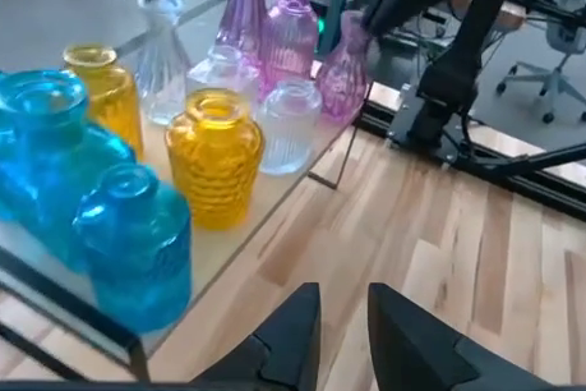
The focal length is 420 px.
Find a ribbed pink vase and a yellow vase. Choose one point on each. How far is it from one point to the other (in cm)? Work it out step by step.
Ribbed pink vase: at (341, 79), depth ≈ 44.6 cm
Yellow vase: at (213, 136), depth ≈ 29.0 cm
Difference in the image plane ≈ 13.9 cm
Depth difference = 44.6 - 29.0 = 15.6 cm
Distance = √(difference in the image plane² + depth difference²) = √(13.9² + 15.6²) = 20.9 cm
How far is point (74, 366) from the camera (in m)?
0.39
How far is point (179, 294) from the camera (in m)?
0.27
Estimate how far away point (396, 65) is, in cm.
260.3
